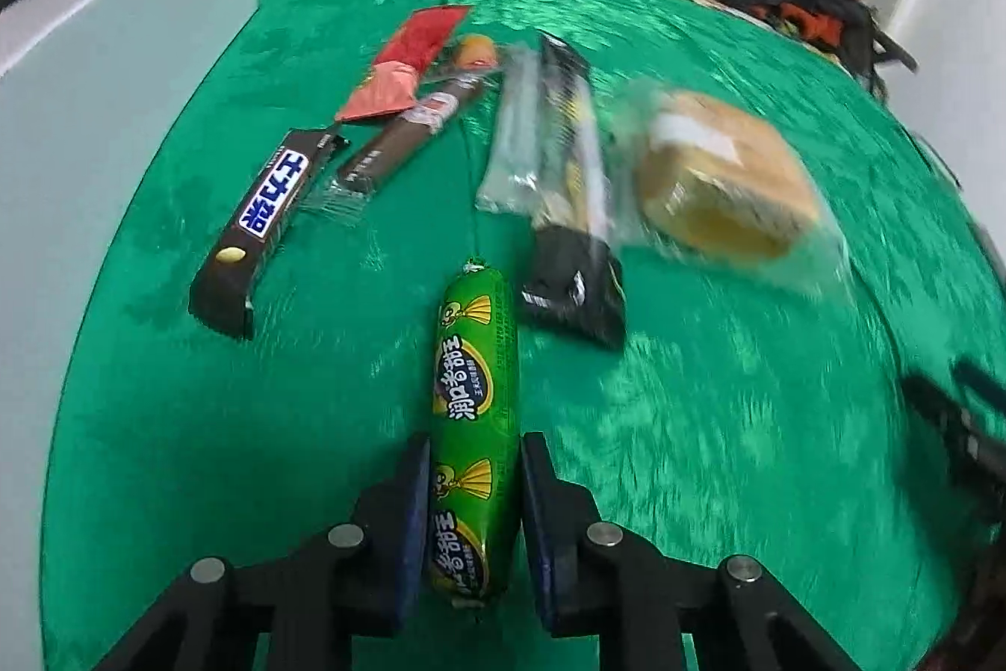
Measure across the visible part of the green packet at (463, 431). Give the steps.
Real span ≈ 2.2 cm
Edge pixels: (431, 431), (518, 431)
Span in pixels = 518 - 431 = 87 px
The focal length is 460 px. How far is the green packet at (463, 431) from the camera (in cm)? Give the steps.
Depth = focal length * real span / span in pixels = 460 * 2.2 / 87 = 11.6 cm
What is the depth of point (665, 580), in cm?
6.2
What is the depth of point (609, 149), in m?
0.193
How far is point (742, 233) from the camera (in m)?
0.163
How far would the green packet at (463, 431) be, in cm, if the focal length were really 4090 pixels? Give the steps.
Depth = focal length * real span / span in pixels = 4090 * 2.2 / 87 = 103.4 cm
